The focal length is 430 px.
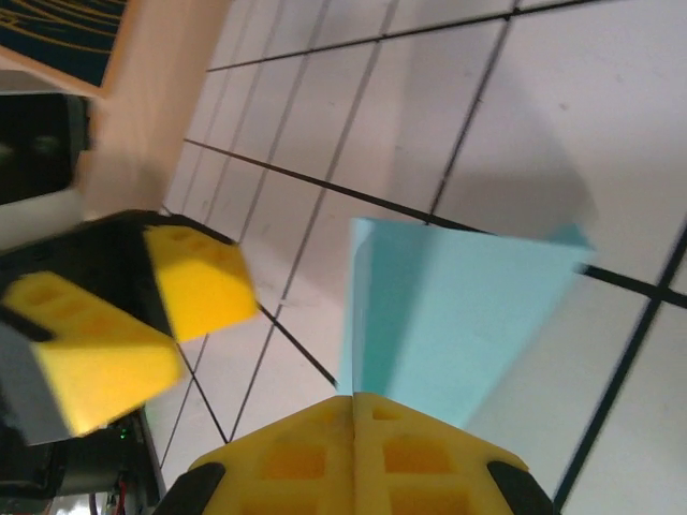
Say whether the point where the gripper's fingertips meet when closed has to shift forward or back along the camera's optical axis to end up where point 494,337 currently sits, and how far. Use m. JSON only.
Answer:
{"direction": "forward", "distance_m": 0.065}

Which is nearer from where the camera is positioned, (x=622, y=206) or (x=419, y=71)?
(x=622, y=206)

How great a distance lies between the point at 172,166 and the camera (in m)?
0.624

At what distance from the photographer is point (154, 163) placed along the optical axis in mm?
668

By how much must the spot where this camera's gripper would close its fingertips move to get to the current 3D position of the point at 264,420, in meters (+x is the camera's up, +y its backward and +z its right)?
(-0.069, -0.183, -0.053)

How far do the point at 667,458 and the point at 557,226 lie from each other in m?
0.078

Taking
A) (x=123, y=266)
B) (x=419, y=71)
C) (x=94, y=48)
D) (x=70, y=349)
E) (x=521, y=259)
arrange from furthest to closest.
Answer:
(x=94, y=48) → (x=419, y=71) → (x=123, y=266) → (x=521, y=259) → (x=70, y=349)

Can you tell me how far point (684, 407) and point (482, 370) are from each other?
0.203 ft

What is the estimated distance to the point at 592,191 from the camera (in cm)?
14.7

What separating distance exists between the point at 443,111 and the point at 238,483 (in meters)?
0.198

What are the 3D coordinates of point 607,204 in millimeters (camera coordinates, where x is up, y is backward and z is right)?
(20, -143, 89)

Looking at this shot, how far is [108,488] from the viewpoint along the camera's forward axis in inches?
16.47

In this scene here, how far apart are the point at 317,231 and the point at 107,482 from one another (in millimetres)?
351

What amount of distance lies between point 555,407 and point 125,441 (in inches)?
17.67

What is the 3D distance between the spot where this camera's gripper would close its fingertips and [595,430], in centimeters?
8.7

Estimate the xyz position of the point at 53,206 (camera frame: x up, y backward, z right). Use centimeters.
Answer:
(2.4, -18.2, -12.6)

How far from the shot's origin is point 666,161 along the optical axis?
0.132 metres

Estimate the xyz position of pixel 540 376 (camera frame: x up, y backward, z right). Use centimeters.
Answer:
(-4.0, -14.7, 6.9)

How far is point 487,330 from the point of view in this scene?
6.26 inches

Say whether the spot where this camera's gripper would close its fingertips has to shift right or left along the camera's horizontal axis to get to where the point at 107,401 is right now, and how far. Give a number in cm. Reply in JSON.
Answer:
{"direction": "left", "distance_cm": 7.5}

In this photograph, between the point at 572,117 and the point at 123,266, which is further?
the point at 123,266

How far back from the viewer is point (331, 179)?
279mm

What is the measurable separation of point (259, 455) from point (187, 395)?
35.4 centimetres

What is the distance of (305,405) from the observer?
246mm

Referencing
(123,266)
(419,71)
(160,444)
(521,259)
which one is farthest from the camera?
(160,444)

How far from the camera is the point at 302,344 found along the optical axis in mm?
263

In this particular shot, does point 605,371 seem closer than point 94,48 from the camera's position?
Yes
